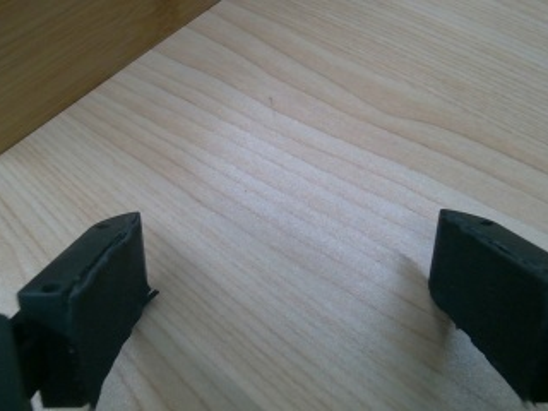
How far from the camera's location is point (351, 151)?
0.125 m

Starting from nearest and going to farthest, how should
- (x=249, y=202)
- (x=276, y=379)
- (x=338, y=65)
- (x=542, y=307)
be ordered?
(x=542, y=307) → (x=276, y=379) → (x=249, y=202) → (x=338, y=65)

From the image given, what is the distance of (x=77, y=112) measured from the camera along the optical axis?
0.129 metres

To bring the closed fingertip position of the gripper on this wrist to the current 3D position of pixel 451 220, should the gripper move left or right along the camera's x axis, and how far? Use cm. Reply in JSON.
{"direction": "right", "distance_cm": 3.4}

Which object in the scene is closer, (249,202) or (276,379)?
(276,379)

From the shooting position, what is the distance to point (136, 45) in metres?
0.140

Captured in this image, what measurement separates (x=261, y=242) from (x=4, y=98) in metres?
0.091

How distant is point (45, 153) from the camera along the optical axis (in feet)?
0.394

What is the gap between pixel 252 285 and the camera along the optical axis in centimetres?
10.1

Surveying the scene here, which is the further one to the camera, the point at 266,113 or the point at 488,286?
the point at 266,113

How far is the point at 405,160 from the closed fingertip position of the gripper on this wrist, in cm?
4.6

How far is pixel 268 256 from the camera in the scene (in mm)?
105

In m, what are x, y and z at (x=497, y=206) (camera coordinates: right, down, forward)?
(0.068, 0.000, 0.116)

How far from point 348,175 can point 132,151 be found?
0.071 meters

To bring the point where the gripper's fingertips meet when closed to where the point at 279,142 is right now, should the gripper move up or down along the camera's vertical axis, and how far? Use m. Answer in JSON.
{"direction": "up", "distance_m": 0.027}

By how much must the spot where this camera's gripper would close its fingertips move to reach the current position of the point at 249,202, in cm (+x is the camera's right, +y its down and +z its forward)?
(-1.1, -0.7, 0.1)

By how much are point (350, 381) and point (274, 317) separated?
0.92 inches

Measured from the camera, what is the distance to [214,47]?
148mm

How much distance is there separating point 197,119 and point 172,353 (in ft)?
0.254

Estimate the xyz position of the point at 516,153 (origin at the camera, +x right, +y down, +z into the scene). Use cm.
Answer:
(8.0, -1.7, 12.6)

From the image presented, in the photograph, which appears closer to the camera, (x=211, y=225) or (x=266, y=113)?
(x=211, y=225)

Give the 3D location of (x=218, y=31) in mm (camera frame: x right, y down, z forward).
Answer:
(-23, -72, 153)

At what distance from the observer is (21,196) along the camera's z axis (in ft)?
0.367

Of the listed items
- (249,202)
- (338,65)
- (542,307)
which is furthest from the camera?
(338,65)

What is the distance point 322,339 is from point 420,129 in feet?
0.261

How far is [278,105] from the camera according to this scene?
13.4 centimetres

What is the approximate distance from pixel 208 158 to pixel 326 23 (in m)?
0.084
